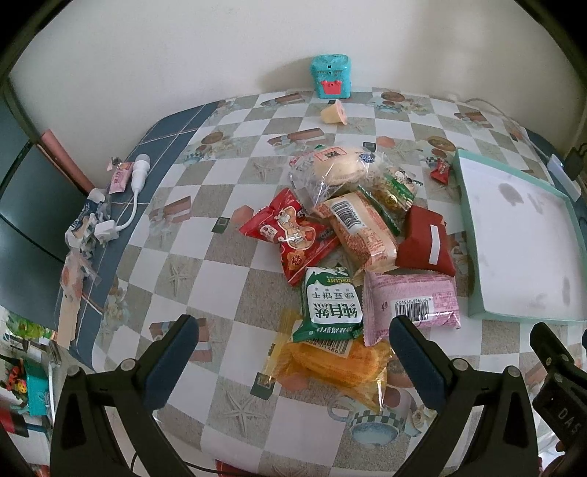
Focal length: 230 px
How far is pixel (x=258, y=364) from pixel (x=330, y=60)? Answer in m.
around 0.505 meters
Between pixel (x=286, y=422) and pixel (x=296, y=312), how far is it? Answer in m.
around 0.111 meters
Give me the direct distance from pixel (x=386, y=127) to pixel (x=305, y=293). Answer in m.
around 0.320 meters
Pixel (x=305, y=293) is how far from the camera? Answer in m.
around 0.171 meters
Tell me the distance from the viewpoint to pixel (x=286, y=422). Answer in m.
around 0.164 meters
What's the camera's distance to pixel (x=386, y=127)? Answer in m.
around 0.315 meters
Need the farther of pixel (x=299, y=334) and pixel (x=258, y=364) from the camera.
pixel (x=258, y=364)
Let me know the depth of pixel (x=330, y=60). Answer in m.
around 0.315 meters
